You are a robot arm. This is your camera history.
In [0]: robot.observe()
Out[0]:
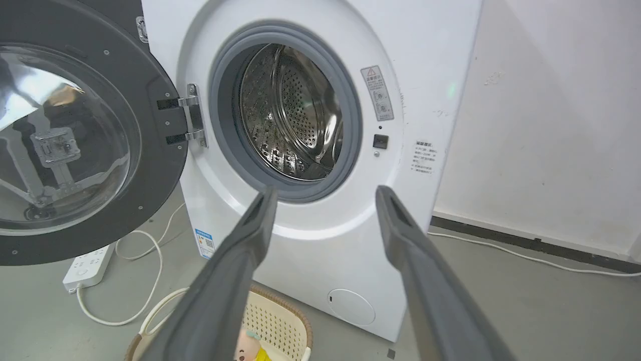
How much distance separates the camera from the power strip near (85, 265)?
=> 72.9 centimetres
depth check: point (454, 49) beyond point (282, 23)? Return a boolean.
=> false
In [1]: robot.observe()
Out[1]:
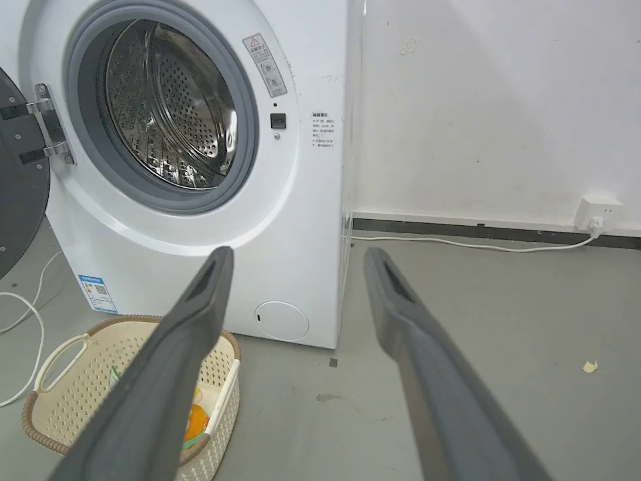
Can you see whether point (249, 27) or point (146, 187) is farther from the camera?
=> point (146, 187)
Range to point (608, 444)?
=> 55.9 centimetres
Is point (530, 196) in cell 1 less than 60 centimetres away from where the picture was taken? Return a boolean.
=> false
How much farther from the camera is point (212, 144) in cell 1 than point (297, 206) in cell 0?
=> 34.7 centimetres
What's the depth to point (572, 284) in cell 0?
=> 70.8 centimetres
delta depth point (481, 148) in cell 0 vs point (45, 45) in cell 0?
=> 44.5 centimetres
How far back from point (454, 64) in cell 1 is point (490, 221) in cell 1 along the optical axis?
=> 21.0 centimetres
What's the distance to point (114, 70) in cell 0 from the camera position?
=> 41.1 centimetres
